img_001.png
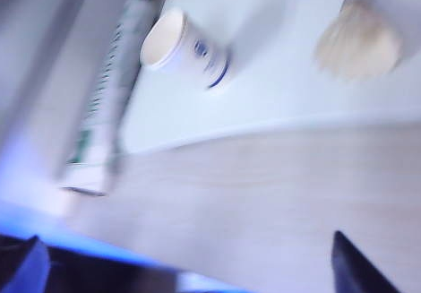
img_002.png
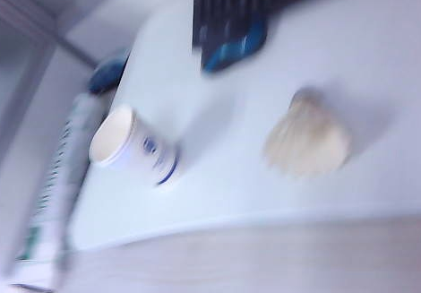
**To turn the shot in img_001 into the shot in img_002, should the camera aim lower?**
No

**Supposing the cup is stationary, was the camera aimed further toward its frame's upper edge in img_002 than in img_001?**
Yes

